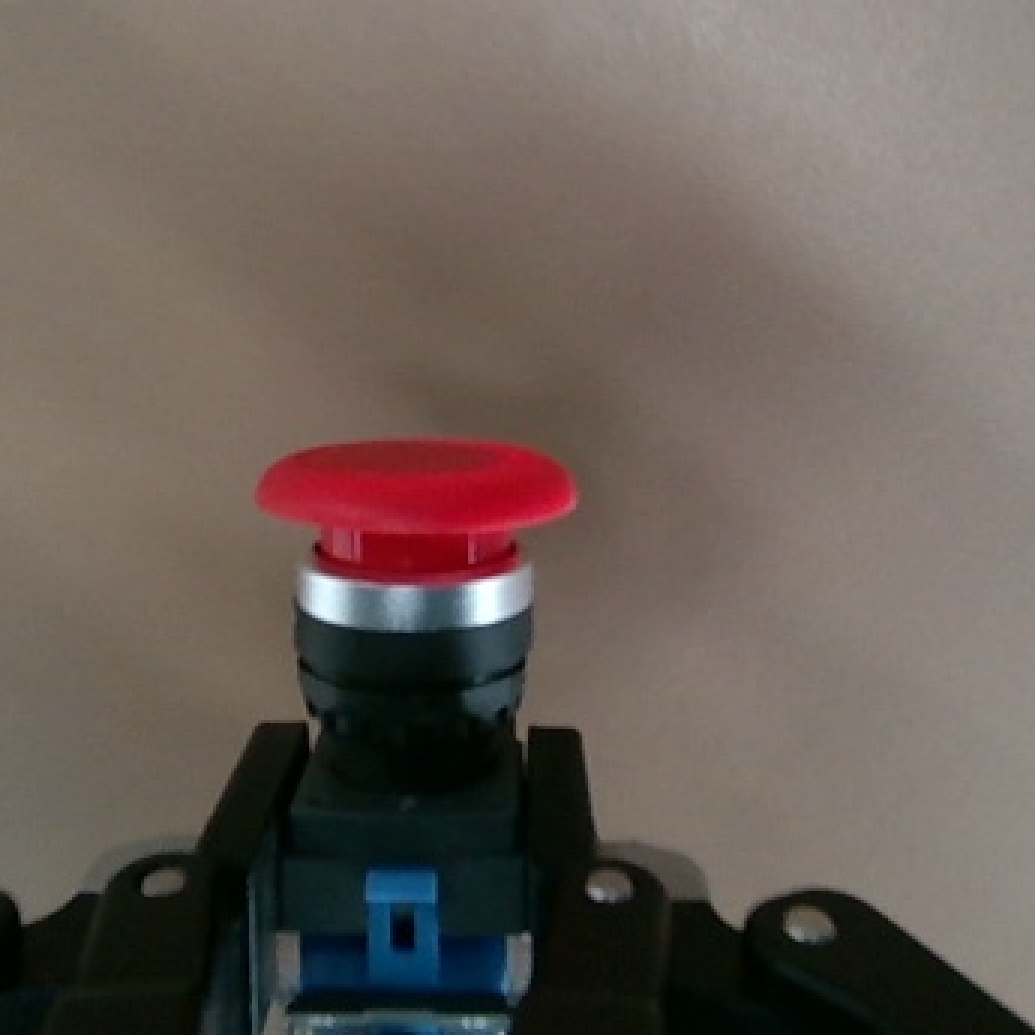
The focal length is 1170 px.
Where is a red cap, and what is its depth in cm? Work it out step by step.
Position in the image: (421, 508)
Endpoints: (268, 510), (568, 510)
Span in the image = 568 - 268 = 300 px
Physical span ≈ 3.6 cm
Depth = focal length * physical span / span in the image = 1170 * 3.6 / 300 = 14.0 cm
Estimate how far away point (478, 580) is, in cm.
13.4
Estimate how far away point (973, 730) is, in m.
0.243
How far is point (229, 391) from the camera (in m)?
0.241
